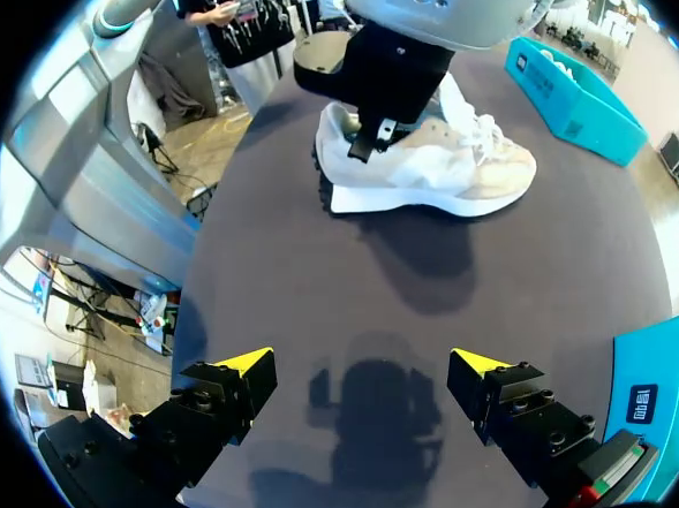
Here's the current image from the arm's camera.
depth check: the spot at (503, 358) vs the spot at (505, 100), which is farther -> the spot at (505, 100)
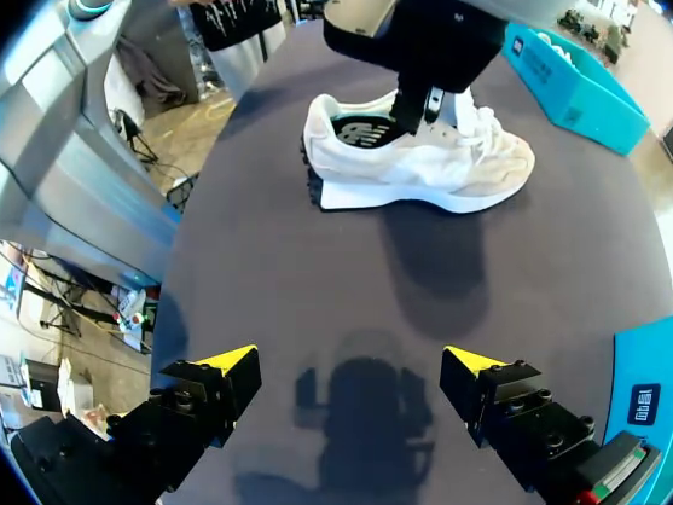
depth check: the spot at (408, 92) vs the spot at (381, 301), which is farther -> the spot at (381, 301)
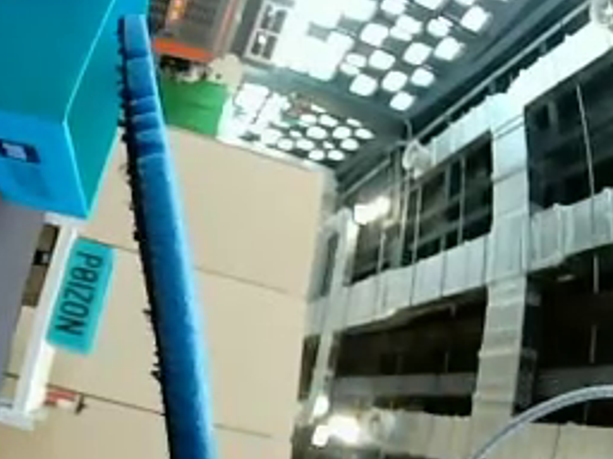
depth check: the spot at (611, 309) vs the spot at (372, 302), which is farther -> the spot at (372, 302)
